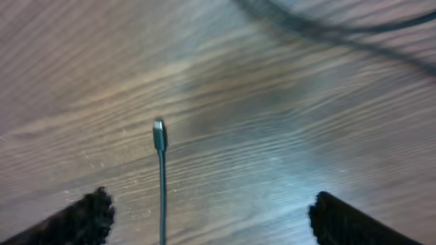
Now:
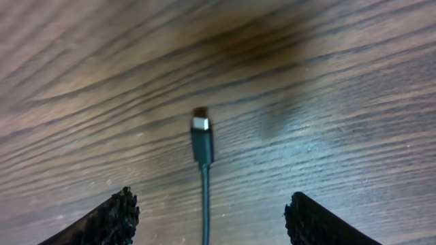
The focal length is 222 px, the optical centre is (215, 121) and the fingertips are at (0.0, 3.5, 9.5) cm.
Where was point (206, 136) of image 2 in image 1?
[161, 133]
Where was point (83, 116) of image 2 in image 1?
[91, 119]
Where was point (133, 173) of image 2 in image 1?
[118, 157]
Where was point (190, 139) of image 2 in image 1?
[152, 134]
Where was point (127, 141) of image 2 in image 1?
[116, 136]
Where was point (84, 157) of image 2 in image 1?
[88, 146]
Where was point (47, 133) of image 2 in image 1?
[67, 129]
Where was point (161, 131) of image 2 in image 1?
[136, 129]
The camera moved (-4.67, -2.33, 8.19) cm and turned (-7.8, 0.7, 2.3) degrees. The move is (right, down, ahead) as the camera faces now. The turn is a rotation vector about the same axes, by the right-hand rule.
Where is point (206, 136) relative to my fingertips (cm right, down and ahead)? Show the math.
Same point in image 1: (161, 133)
Lens distortion: small
Corrected for the turn = (161, 133) rotated by (7.8, -0.7, -2.3) degrees = (158, 105)
Disparity in x = 158 - 206 = -48 px
Pixels from centre = 158 - 215 = -57 px
Depth = (focal length · move right - pixels from centre · move ahead) / disparity = (222 · (-4.67) - (-57) · 8.19) / (-48) = (-1036.74 - (-466.83)) / (-48) = -569.91 / (-48) = 11.9 cm
Right of the camera = (x - centre x) · depth / focal length = (206 - 215) · 11.9 / 222 = -0.5 cm
Down from the camera = (y - centre y) · depth / focal length = (136 - 121) · 11.9 / 222 = 0.8 cm
From the fingertips = (right, down, depth) - fingertips = (-0.5, 0.8, 11.9) - (0.0, 3.5, 9.5) = (-0.5, -2.7, 2.4) cm
Between the fingers? no
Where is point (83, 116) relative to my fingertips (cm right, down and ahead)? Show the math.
Same point in image 1: (91, 119)
Lens distortion: small
Corrected for the turn = (91, 119) rotated by (7.8, -0.7, -2.3) degrees = (86, 94)
Disparity in y = 94 - 116 = -22 px
Pixels from centre = 94 - 121 = -27 px
Depth = (focal length · move down - pixels from centre · move ahead) / disparity = (222 · (-2.33) - (-27) · 8.19) / (-22) = (-517.26 - (-221.13)) / (-22) = -296.13 / (-22) = 13.5 cm
Right of the camera = (x - centre x) · depth / focal length = (83 - 215) · 13.5 / 222 = -8.0 cm
Down from the camera = (y - centre y) · depth / focal length = (116 - 121) · 13.5 / 222 = -0.3 cm
From the fingertips = (right, down, depth) - fingertips = (-8.0, -0.3, 13.5) - (0.0, 3.5, 9.5) = (-8.0, -3.8, 4.0) cm
Between the fingers? no
